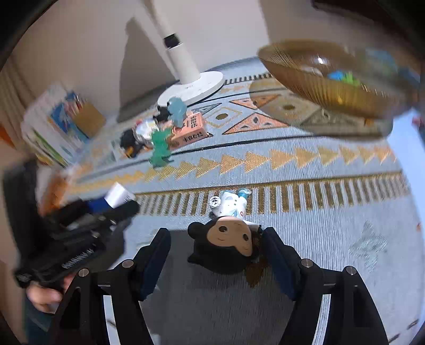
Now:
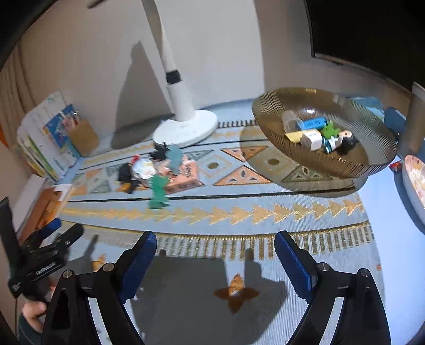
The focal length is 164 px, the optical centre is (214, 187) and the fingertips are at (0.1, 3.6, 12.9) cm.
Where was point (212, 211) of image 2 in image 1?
[222, 160]
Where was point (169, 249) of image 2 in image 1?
[172, 207]
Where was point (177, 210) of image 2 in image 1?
[182, 164]
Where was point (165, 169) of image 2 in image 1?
[169, 125]
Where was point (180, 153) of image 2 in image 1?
[183, 105]
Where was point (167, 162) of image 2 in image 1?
[172, 120]
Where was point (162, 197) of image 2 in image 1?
[165, 151]
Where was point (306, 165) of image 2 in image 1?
[327, 105]
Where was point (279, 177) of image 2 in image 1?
[297, 121]
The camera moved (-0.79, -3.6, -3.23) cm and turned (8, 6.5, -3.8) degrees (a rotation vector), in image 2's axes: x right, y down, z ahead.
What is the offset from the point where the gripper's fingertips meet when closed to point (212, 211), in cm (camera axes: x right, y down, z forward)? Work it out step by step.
In image 1: (222, 160)
Lens distortion: small
Without the rotation = (222, 160) rotated by (-8, -6.5, 3.8) degrees = (204, 183)
Parallax in y = 183 - 211 = -28 px
Pixels from centre = 183 - 187 = -4 px
Depth = (focal length × move down - pixels from centre × move ahead) / parallax = (164 × (-3.6) - (-4) × (-3.23)) / (-28) = (-590.4 - 12.92) / (-28) = -603.32 / (-28) = 21.5 cm
Right of the camera = (x - centre x) × depth / focal length = (212 - 214) × 21.5 / 164 = -0.3 cm
Down from the camera = (y - centre y) × depth / focal length = (211 - 187) × 21.5 / 164 = 3.1 cm
Offset = (right, down, depth) - fingertips = (-0.3, 3.1, 21.5) - (0.1, 3.6, 12.9) = (-0.4, -0.5, 8.6) cm
Between the fingers? no
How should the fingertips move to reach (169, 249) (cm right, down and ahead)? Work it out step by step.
In image 1: (172, 207)
Lens distortion: too large to triangulate
Depth ≈ 18.9 cm
Right of the camera ≈ -5.6 cm
Down from the camera ≈ 7.6 cm
Offset = (right, down, depth) - fingertips = (-5.6, 7.6, 18.9) - (0.1, 3.6, 12.9) = (-5.7, 4.0, 6.0) cm
Between the fingers? no
